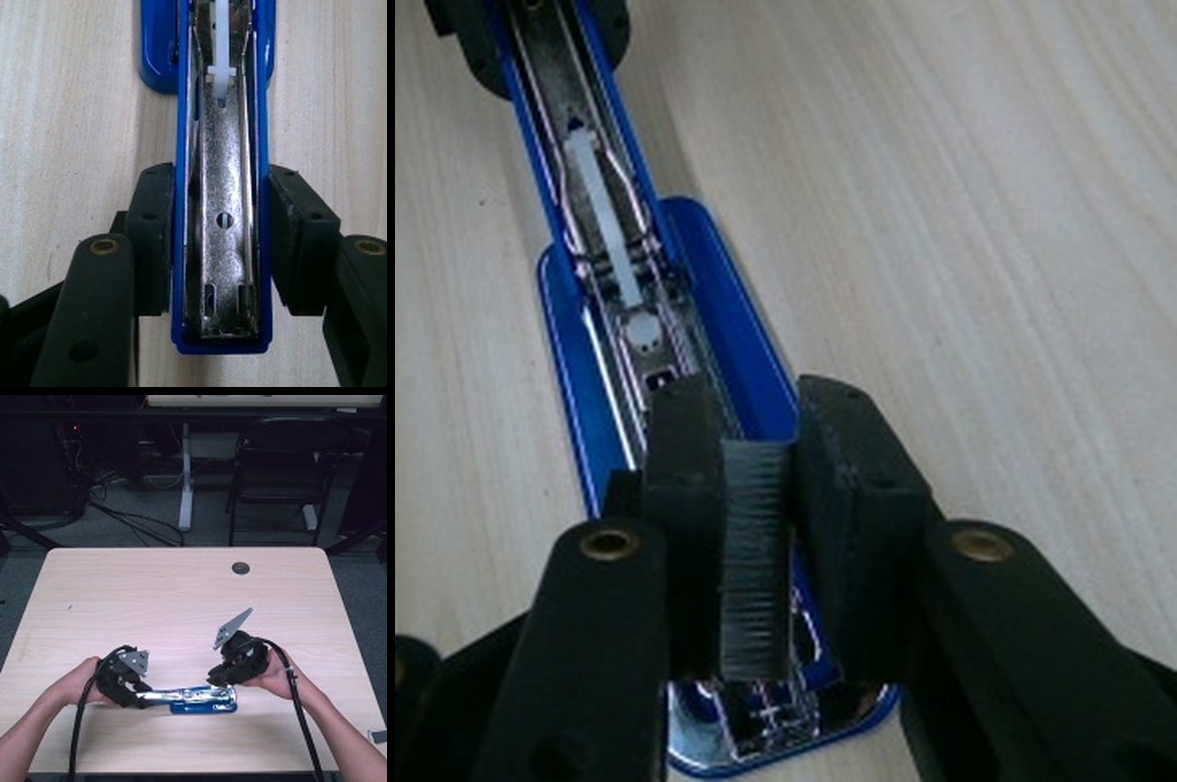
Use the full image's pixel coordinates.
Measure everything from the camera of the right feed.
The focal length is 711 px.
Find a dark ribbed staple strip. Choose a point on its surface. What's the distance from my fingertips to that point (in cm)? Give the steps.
Where the fingertips would meet: at (750, 432), depth ~ 11.2 cm
Dark ribbed staple strip: at (754, 565), depth ~ 9.6 cm
Forward = object depth - fingertip depth = 9.6 - 11.2 = -1.6 cm
Right of the fingertips ~ 0.0 cm
Down from the fingertips ~ 1.7 cm
Straight-line distance = sqrt(forward**2 + right**2 + down**2) = sqrt((-1.6)**2 + 0.0**2 + 1.7**2) = 2.3 cm
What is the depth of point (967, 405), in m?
0.17
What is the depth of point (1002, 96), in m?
0.19
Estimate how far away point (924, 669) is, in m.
0.07
